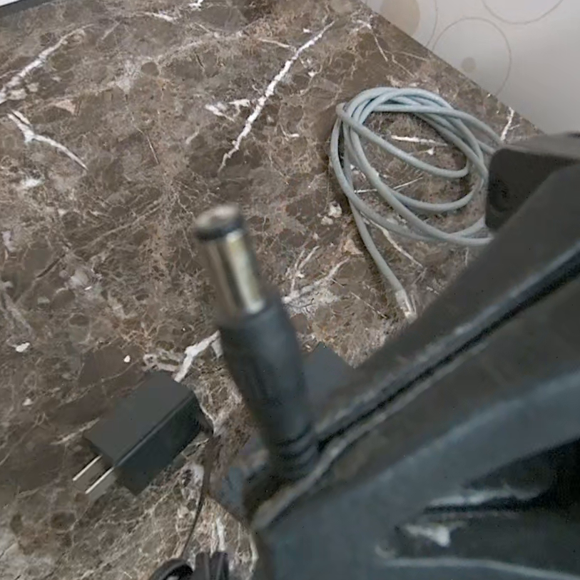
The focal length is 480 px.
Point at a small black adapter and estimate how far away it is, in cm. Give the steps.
Position in the image: (155, 421)
Endpoints: (110, 410), (161, 470)
Span in pixels = sqrt((161 - 110)^2 + (470 - 410)^2) = 79 px
Real span ≈ 3.9 cm
Distance = focal length * real span / span in pixels = 480 * 3.9 / 79 = 23.7 cm
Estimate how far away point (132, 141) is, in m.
0.372
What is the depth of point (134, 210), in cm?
34.0
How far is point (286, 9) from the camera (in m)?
0.531
